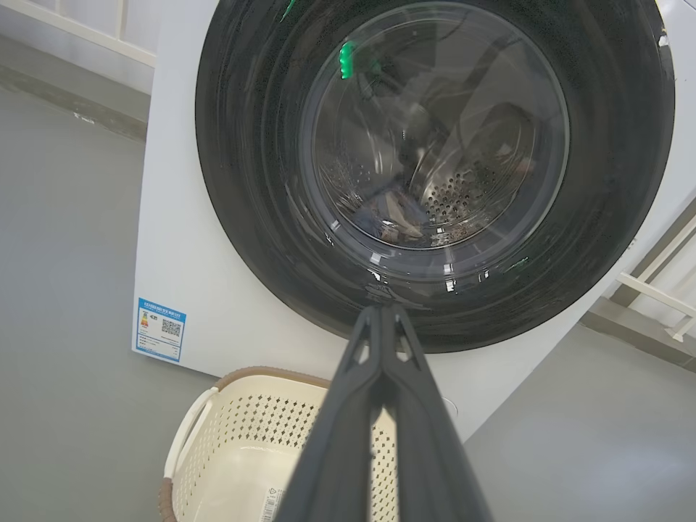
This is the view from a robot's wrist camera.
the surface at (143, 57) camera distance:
94.1cm
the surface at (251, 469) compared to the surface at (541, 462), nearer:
the surface at (251, 469)
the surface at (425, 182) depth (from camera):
40.7cm
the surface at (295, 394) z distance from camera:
48.8cm
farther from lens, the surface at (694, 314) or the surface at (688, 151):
the surface at (694, 314)
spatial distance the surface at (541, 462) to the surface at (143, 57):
131.6cm
